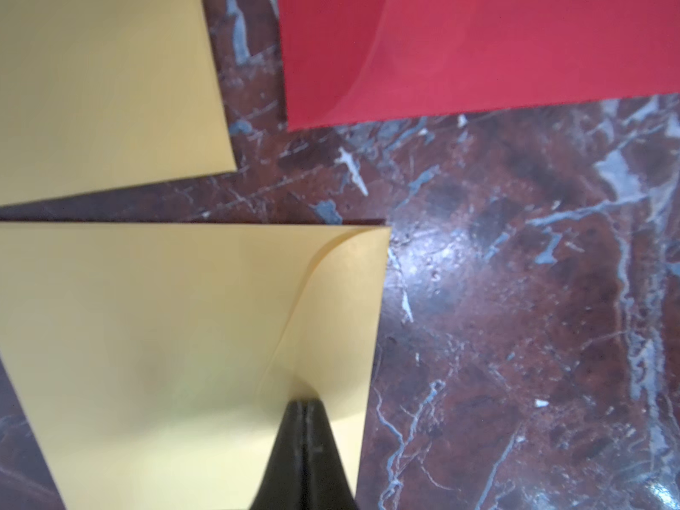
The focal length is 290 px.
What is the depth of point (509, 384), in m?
0.099
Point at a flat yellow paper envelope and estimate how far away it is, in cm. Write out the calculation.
Pixel: (162, 330)
Endpoints: (3, 366), (371, 367)
Span in pixels = sqrt((371 - 3)**2 + (367 - 366)**2) = 368 px
Physical span ~ 11.1 cm
Depth = focal length * physical span / span in pixels = 290 * 11.1 / 368 = 8.7 cm
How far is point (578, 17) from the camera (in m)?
0.060
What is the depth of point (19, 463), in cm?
10.0
